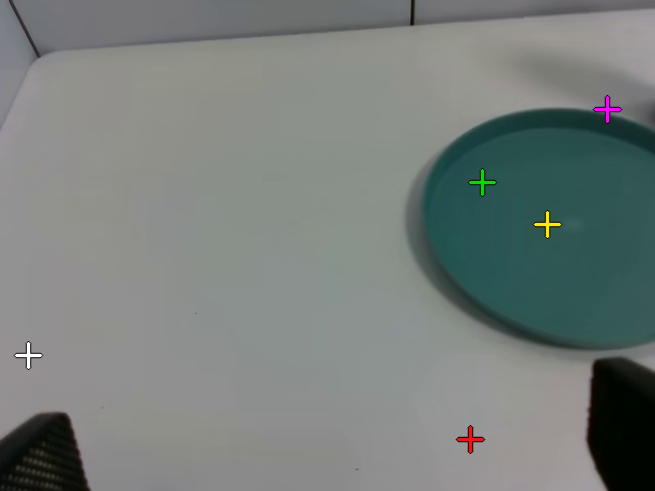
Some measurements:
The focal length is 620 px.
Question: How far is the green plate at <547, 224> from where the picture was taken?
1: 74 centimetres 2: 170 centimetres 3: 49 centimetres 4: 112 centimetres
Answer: 3

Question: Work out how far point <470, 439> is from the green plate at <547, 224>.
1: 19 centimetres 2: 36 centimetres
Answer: 1

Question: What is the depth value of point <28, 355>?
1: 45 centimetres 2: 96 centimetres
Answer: 1

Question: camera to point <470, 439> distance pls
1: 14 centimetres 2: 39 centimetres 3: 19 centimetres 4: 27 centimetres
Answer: 2

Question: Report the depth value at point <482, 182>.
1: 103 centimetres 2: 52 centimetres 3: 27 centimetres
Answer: 2

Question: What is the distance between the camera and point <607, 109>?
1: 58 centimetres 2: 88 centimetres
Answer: 1

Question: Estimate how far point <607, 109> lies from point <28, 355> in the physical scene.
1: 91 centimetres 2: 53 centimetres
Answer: 2

